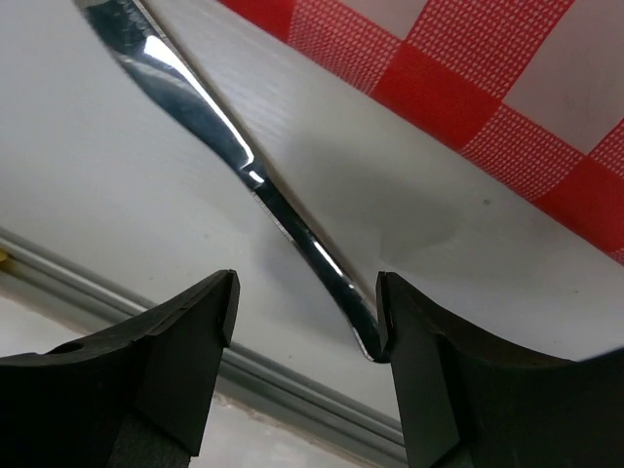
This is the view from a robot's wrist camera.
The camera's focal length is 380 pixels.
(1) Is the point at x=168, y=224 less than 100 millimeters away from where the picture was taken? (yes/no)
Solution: no
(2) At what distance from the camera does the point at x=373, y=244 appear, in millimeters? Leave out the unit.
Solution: 153
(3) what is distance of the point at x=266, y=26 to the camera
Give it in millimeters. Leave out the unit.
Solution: 105
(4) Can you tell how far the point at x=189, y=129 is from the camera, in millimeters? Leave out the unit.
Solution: 141
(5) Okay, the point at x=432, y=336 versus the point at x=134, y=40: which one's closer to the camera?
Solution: point at x=432, y=336
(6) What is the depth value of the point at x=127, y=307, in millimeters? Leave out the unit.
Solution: 212
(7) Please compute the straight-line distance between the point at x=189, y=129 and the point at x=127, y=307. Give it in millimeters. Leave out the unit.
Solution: 122
